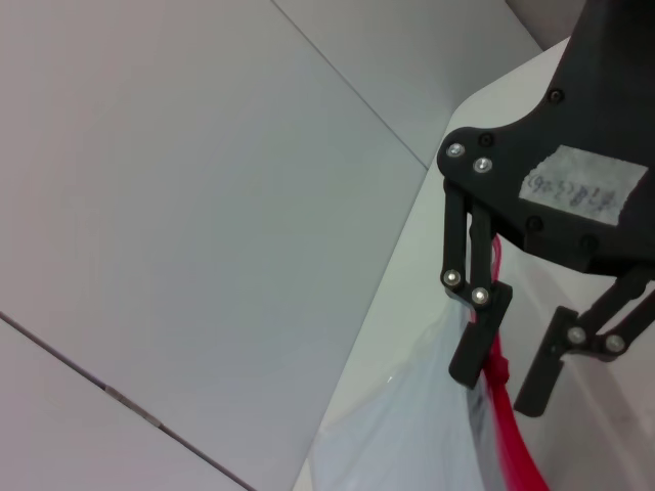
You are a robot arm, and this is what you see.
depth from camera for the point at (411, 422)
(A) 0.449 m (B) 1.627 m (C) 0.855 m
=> A
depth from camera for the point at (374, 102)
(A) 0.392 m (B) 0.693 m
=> B
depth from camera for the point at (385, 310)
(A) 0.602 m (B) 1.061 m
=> A
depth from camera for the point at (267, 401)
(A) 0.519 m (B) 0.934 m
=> A
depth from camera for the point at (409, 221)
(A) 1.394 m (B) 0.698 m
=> B
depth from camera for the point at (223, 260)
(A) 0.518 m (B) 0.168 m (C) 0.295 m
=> A
